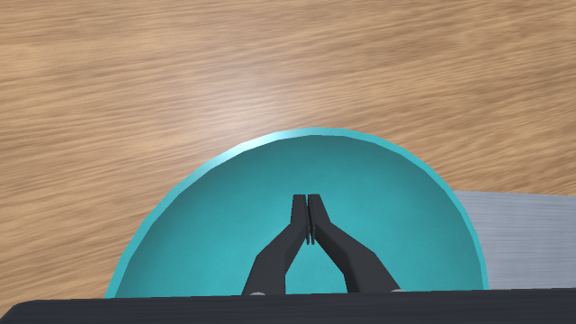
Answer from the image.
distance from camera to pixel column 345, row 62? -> 5.4 inches
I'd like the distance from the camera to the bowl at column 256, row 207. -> 4.6 inches
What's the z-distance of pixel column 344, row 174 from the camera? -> 4.6 inches
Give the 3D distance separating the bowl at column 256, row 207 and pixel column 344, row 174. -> 1.9 inches
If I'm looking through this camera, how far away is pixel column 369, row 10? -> 5.5 inches
